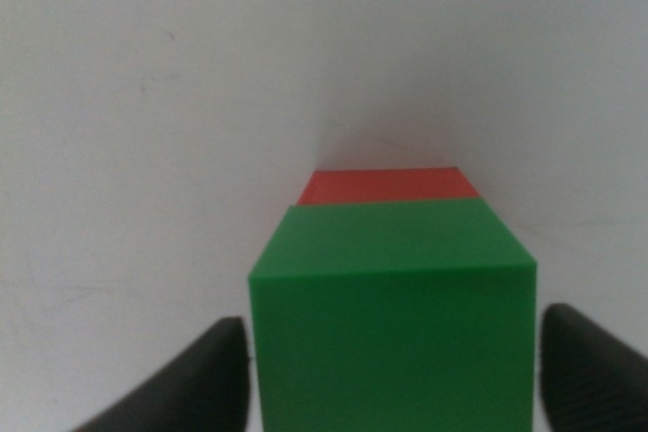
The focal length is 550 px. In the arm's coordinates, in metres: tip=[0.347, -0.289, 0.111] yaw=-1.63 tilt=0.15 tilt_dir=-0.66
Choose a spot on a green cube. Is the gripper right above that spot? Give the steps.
Green cube: at (395, 312)
Going straight down, the gripper lands at: (400, 356)
Offset right in the picture ≈ -0.002 m
Offset up in the picture ≈ 0.018 m
Picture right, in the arm's axes = (cos(yaw), sin(yaw)) = (cos(-1.63), sin(-1.63)) = (-0.059, -0.998)
Picture up, in the arm's axes = (-sin(yaw), cos(yaw)) = (0.998, -0.059)
Move = offset right · picture right + offset up · picture up = -0.002 · (-0.059, -0.998) + 0.018 · (0.998, -0.059) = (0.018, 0.001) m
New position = tip + move = (0.347, -0.289) + (0.018, 0.001) = (0.365, -0.288) m
Distance to move = √(0.018² + 0.001²) = 0.018 m
Lined up (within 0.02 m)? 0.018 < 0.02, so yes
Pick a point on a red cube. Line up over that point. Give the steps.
Red cube: at (386, 186)
Going straight down, the gripper lands at: (400, 356)
Offset right in the picture ≈ 0.003 m
Offset up in the picture ≈ 0.027 m
Picture right, in the arm's axes = (cos(yaw), sin(yaw)) = (cos(-1.63), sin(-1.63)) = (-0.059, -0.998)
Picture up, in the arm's axes = (-sin(yaw), cos(yaw)) = (0.998, -0.059)
Move = offset right · picture right + offset up · picture up = 0.003 · (-0.059, -0.998) + 0.027 · (0.998, -0.059) = (0.027, -0.005) m
New position = tip + move = (0.347, -0.289) + (0.027, -0.005) = (0.374, -0.294) m
Distance to move = √(0.027² + (-0.005)²) = 0.027 m
Lined up before the move (within 0.02 m)? 0.027 ≥ 0.02, so no
